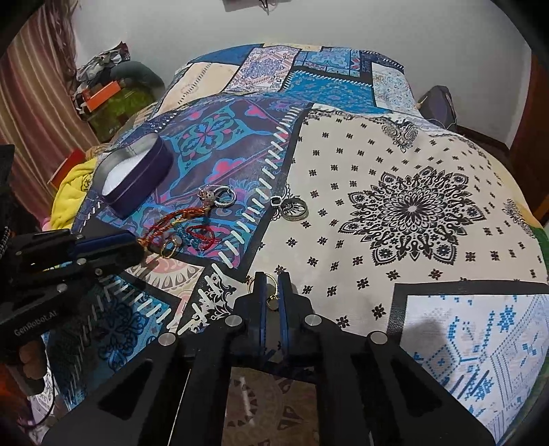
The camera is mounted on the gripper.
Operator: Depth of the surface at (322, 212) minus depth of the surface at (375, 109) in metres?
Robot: About -0.178 meters.
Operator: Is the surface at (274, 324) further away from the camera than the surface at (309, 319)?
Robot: Yes
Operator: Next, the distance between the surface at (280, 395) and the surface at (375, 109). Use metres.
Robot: Best guess: 0.464 meters.
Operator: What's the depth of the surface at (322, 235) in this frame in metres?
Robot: It's about 0.149 meters away.
